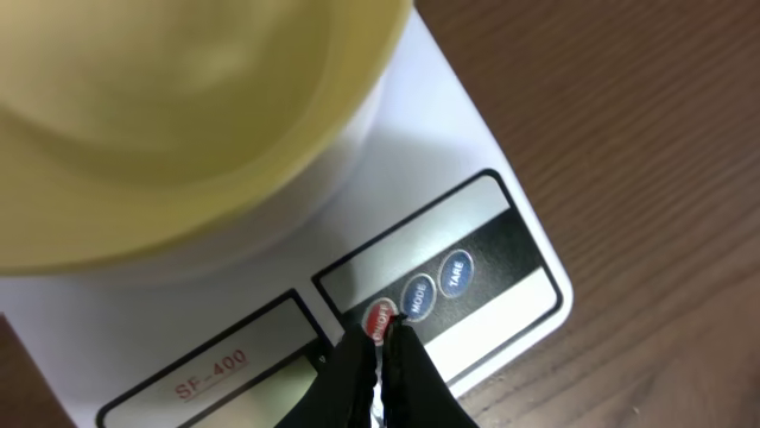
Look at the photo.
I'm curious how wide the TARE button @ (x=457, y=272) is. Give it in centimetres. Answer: 1.1 centimetres
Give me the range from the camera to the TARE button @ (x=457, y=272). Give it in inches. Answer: 4.9 inches
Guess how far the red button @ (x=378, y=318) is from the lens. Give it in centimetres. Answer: 12.1 centimetres
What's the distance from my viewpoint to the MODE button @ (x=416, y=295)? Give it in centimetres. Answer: 12.3 centimetres
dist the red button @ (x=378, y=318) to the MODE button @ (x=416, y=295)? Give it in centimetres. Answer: 1.4 centimetres
